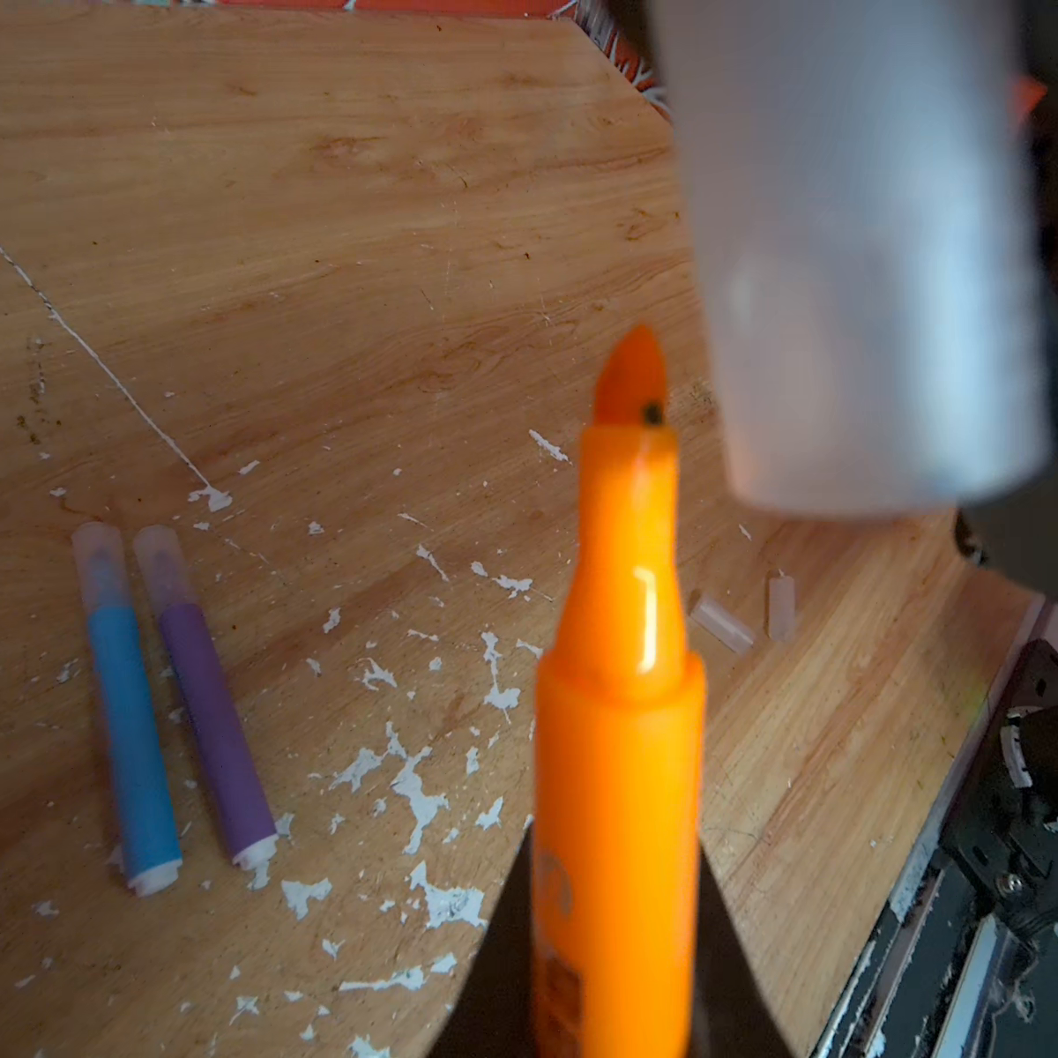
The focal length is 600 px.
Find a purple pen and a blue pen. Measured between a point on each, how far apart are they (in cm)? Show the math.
Purple pen: at (238, 795), depth: about 21.6 cm
Blue pen: at (97, 541), depth: about 23.9 cm
Gap in the image plane: about 11.1 cm
Depth gap = 23.9 - 21.6 = 2.3 cm
Straight-line distance = sqrt(gap in the image plane^2 + depth gap^2) = sqrt(11.1^2 + 2.3^2) = 11.3 cm
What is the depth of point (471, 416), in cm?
35.2
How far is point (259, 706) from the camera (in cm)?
24.3
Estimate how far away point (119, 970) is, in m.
0.193
